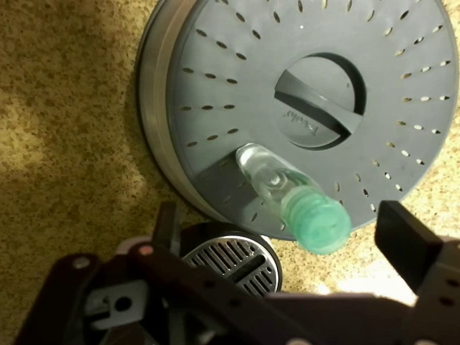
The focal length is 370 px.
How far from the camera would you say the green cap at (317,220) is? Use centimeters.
14.9 centimeters

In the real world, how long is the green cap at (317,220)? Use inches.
1.3 inches

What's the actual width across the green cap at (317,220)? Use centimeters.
2.3 centimeters

